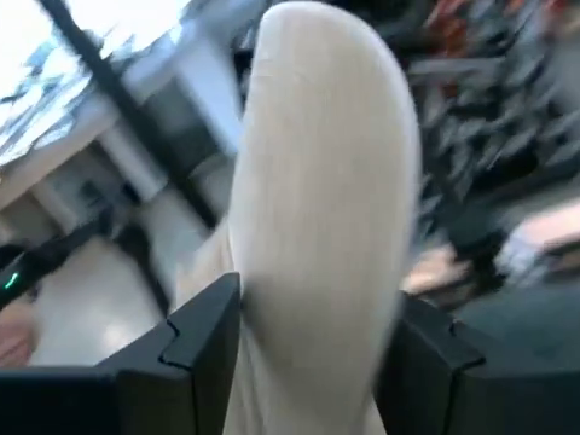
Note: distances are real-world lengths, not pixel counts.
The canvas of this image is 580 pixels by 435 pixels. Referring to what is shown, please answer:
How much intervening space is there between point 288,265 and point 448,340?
0.041 metres

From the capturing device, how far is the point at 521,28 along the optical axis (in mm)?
1918

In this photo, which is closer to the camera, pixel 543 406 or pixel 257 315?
pixel 543 406

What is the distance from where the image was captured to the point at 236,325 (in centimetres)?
9.1

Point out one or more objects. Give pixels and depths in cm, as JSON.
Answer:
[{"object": "pale cloth", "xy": [320, 195], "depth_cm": 9.1}]

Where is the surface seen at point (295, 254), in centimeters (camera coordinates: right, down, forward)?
(0.1, 0.9, 9.5)

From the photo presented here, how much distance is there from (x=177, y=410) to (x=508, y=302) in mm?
592

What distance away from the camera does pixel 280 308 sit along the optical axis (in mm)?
98

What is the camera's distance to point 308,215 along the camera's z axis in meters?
0.093

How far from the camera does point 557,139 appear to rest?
2.090 meters

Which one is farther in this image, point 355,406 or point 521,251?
point 521,251

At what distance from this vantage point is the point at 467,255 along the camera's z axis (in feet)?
2.154

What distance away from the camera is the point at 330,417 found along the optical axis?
0.093 m

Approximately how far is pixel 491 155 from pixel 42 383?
2410 millimetres

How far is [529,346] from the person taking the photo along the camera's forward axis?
0.500 m

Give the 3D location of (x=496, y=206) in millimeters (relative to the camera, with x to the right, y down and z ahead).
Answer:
(1115, -63, 2225)

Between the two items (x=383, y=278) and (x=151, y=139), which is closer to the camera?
(x=383, y=278)

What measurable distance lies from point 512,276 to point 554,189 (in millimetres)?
1797
